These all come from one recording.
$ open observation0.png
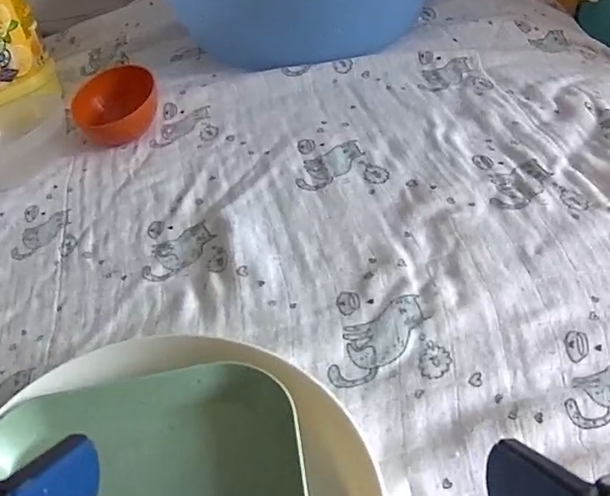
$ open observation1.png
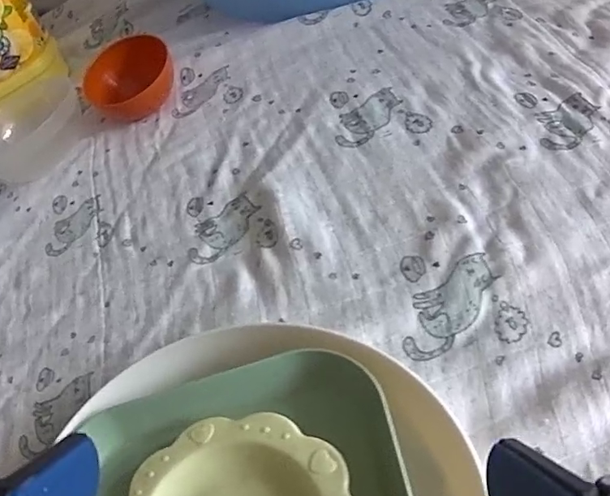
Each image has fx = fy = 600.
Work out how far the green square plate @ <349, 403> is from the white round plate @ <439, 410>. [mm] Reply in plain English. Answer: My estimate is 36 millimeters.
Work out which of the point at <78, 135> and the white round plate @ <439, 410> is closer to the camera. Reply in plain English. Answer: The white round plate @ <439, 410> is closer.
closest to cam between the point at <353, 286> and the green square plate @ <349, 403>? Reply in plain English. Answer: Closer: the green square plate @ <349, 403>
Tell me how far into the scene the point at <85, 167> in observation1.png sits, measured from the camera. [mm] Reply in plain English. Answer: The depth is 390 millimeters.
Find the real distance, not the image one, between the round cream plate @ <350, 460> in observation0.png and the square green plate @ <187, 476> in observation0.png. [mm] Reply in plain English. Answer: 66 millimeters
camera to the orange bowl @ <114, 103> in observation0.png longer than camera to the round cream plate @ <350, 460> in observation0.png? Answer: yes
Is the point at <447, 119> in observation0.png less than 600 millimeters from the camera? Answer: yes
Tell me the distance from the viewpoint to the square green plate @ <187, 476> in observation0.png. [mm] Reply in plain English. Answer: The camera is 217 millimeters from the square green plate @ <187, 476> in observation0.png.
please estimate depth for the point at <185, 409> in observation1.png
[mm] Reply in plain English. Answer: Roughly 237 millimeters.
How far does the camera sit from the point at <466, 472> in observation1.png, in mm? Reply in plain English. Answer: It's roughly 181 millimeters from the lens.
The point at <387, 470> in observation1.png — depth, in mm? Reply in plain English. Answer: I'd estimate 194 millimeters.
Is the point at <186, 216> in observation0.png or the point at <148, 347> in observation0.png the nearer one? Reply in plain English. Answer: The point at <148, 347> in observation0.png is in front.
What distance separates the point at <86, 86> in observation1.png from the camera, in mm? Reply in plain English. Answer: I'd say 394 millimeters.
